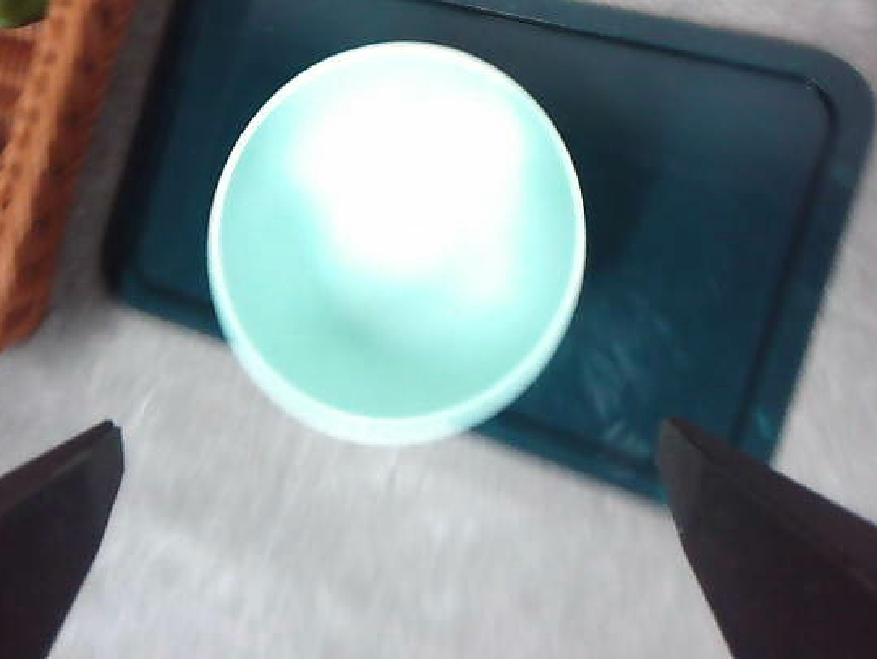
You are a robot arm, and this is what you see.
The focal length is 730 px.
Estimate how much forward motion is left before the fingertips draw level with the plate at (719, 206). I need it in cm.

14.1 centimetres

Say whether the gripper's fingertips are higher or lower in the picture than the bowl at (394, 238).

lower

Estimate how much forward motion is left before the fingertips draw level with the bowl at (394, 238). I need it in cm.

15.7 centimetres

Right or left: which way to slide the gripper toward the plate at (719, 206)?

right

